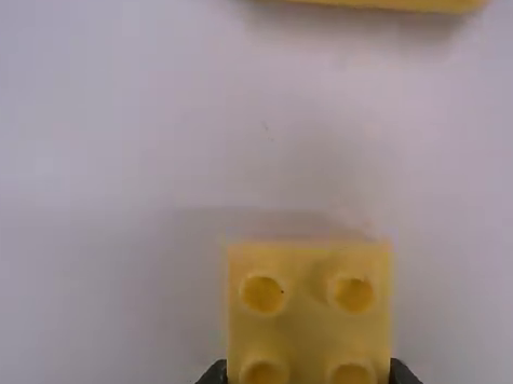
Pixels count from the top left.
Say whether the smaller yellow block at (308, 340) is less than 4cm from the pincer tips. Yes.
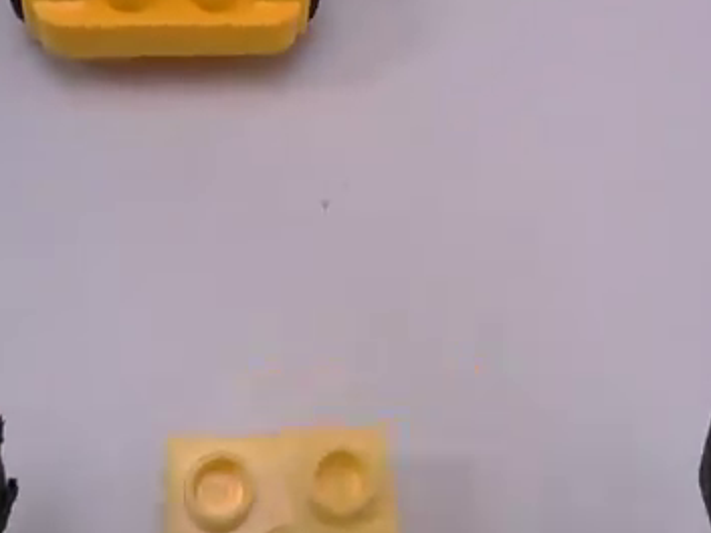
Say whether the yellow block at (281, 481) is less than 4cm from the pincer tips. Yes.
